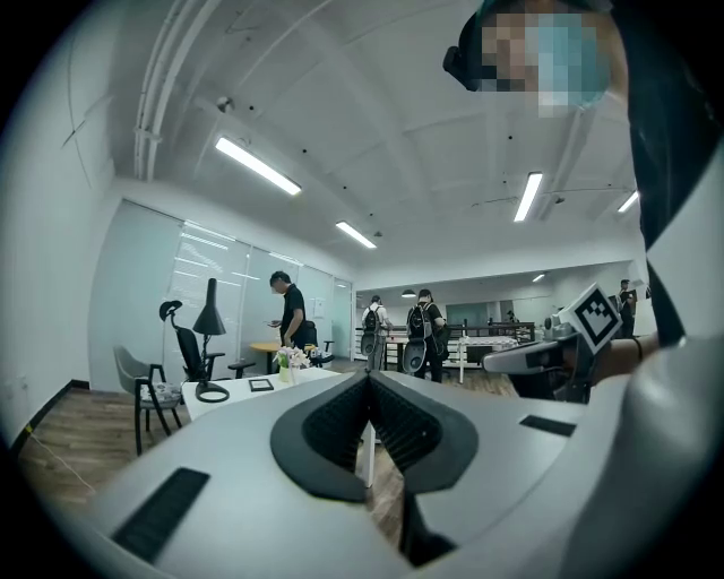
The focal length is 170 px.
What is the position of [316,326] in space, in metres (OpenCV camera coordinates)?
(-1.048, 0.885, 3.731)

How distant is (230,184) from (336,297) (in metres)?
3.447

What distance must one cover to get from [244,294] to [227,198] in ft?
5.464

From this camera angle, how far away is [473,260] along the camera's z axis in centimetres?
374.9

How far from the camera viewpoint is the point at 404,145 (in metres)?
2.191

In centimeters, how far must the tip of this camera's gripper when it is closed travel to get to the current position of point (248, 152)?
238.1

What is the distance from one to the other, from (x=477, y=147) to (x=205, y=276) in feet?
15.290

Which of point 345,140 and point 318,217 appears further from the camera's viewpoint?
point 318,217

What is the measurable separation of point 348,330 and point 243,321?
9.612 feet

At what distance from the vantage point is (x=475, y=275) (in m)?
3.652

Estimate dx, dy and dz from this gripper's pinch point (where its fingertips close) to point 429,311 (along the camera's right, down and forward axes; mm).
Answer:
(923, 285, 2161)

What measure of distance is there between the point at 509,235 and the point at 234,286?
594.4 centimetres

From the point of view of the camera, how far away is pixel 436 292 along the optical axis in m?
6.534

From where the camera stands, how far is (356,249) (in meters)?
5.439

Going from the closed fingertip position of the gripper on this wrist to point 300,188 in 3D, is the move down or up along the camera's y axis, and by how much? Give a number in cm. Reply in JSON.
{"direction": "up", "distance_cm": 140.6}

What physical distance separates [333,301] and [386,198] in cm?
277.7

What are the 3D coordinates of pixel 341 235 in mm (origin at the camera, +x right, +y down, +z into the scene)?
(-593, -1431, 4583)

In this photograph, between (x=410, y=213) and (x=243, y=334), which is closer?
(x=243, y=334)

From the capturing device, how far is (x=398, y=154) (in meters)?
2.364

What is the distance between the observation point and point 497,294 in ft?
18.199

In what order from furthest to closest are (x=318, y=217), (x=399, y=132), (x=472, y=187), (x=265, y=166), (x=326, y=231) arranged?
(x=326, y=231) → (x=318, y=217) → (x=472, y=187) → (x=399, y=132) → (x=265, y=166)

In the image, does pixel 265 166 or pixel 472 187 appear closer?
pixel 265 166

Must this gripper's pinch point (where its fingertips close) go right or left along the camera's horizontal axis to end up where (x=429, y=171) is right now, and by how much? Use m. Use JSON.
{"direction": "right", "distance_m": 1.211}

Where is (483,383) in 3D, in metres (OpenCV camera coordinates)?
(2.052, 1.643, 2.304)

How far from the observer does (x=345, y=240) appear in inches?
193.45

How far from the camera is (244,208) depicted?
2.509 meters

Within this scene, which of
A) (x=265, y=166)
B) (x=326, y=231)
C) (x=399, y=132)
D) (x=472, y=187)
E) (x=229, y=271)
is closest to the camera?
(x=265, y=166)
